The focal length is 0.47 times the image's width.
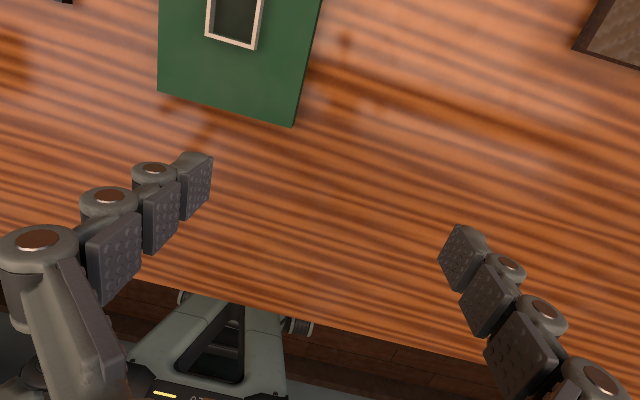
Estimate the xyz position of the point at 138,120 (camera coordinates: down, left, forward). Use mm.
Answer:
(-84, 192, 329)

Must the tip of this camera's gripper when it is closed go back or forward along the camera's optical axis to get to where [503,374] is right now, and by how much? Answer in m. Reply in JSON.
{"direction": "back", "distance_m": 0.053}

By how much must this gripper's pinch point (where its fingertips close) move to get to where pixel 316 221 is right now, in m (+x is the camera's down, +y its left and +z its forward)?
(0.021, 0.010, 0.220)

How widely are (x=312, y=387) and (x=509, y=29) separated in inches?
87.29

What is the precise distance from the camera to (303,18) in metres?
0.257

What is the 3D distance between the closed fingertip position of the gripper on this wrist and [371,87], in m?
0.191

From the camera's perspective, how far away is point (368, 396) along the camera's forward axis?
1.859 m

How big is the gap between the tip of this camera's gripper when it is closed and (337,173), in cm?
19.4

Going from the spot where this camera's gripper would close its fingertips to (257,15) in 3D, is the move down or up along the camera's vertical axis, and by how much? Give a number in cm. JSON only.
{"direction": "up", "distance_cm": 15.3}

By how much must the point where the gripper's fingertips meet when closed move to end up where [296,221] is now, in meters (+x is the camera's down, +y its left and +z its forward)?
(0.021, 0.033, 0.222)

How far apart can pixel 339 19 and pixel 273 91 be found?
8.5 cm

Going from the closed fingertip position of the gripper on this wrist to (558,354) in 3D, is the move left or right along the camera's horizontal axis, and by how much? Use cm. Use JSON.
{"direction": "right", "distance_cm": 6.3}

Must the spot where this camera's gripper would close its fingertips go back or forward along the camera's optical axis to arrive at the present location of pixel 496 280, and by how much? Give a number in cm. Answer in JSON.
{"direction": "back", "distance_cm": 3.8}

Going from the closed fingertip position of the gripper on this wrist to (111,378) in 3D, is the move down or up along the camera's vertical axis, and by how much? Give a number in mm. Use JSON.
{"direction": "down", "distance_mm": 27}

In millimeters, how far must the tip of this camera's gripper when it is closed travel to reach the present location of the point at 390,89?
195

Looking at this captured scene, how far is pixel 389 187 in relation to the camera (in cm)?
34.3

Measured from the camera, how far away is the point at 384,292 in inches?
16.19

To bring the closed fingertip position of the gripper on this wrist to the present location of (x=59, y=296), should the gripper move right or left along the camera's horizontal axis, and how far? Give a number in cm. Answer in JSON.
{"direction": "left", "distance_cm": 5.8}

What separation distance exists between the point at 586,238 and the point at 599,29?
0.224m

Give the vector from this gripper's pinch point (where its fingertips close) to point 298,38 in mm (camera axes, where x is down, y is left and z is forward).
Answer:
(-142, 24, 114)
